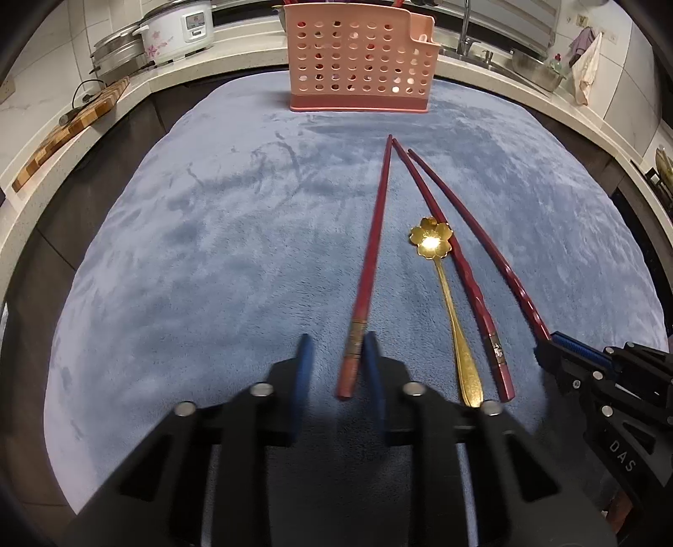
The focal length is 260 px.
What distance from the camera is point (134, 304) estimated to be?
0.124 meters

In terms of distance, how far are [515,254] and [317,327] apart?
0.493 feet

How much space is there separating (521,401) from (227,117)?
39.7 cm

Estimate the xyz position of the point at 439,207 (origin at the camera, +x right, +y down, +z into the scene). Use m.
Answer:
(0.075, -0.048, 0.175)

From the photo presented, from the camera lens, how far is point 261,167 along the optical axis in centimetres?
19.7

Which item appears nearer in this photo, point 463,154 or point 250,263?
point 250,263

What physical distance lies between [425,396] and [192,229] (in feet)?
0.559

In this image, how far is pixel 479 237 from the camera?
0.536 ft

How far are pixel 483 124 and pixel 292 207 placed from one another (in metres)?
0.300

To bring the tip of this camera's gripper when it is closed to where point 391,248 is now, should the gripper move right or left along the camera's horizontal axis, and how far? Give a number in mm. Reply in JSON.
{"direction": "right", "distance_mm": 34}

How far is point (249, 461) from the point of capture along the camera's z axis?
1.87 inches

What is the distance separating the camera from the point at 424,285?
143 mm

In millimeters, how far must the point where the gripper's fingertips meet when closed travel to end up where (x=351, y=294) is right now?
26

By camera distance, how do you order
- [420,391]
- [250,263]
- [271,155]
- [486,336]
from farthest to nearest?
1. [271,155]
2. [250,263]
3. [486,336]
4. [420,391]

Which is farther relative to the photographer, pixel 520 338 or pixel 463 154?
pixel 463 154

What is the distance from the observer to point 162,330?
4.67 inches

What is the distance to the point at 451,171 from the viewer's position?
204 millimetres

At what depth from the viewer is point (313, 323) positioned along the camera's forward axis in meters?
0.128

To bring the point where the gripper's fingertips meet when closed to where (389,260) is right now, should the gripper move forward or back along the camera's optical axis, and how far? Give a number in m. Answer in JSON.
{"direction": "forward", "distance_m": 0.020}

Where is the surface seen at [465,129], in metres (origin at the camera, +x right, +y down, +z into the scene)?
(0.159, -0.179, 0.257)

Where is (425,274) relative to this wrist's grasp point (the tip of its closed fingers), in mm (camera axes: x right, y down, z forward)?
(52, -34, 16)

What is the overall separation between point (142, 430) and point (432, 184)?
26.1 centimetres

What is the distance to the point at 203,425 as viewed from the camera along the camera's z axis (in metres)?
0.063

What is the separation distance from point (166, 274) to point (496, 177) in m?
0.286

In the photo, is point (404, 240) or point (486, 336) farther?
point (404, 240)

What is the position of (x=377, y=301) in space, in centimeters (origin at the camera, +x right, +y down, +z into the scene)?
(2.1, 1.5, 13.6)

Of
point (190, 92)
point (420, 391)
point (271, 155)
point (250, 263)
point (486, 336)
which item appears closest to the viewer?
point (420, 391)
